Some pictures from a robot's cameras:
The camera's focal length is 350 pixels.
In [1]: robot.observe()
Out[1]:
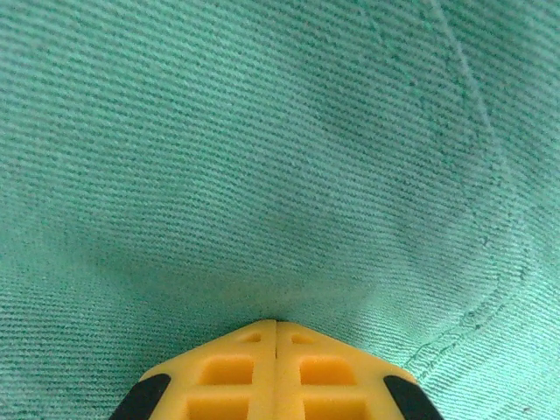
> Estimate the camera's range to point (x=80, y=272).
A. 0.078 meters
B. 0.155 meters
A.
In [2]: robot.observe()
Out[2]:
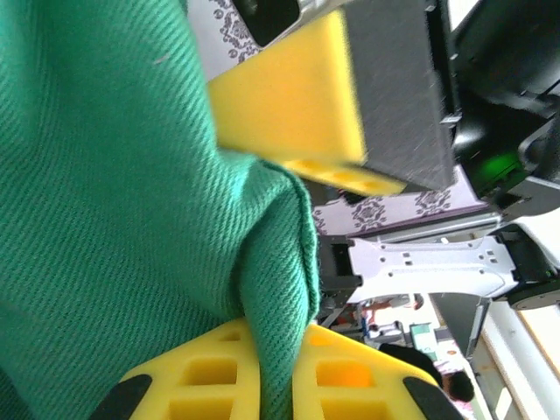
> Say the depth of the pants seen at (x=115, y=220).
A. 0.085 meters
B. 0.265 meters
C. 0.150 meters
A.
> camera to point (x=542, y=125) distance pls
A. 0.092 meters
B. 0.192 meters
B.
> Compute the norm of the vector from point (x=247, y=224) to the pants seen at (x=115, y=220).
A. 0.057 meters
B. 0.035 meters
B.
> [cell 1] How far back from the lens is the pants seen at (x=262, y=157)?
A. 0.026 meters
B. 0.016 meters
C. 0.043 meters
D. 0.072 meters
D.
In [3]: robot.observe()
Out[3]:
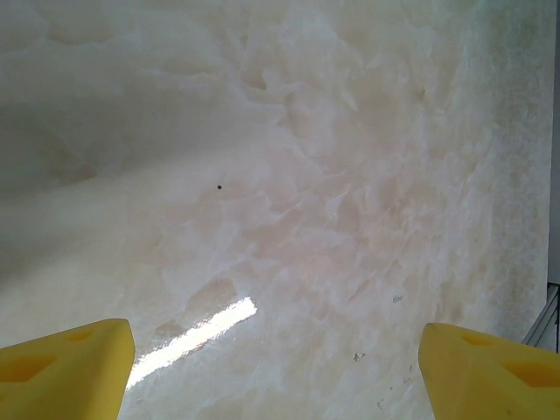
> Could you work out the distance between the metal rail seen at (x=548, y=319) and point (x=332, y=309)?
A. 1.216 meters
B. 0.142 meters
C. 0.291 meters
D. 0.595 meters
D.
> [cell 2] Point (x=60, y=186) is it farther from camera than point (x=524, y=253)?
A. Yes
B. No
B.
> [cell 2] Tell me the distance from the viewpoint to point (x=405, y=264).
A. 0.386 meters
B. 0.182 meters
A.
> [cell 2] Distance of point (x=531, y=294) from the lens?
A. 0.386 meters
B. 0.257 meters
A.
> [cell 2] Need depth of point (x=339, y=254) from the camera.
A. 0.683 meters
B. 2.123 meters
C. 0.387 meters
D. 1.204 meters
C.
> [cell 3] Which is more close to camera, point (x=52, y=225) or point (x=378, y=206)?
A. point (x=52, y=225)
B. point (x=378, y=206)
A.
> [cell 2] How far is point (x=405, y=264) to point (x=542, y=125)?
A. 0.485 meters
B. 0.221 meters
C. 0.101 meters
B.
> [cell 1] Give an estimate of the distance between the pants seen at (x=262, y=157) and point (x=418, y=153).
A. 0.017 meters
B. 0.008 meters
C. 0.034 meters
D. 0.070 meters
C.
